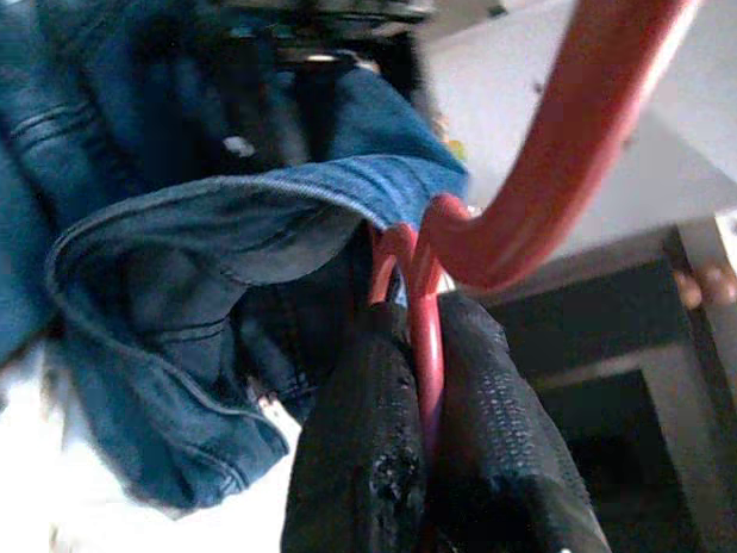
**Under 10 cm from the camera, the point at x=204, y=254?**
no

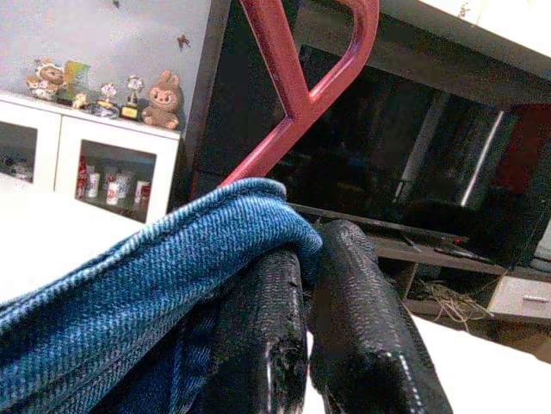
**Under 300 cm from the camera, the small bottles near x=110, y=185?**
yes

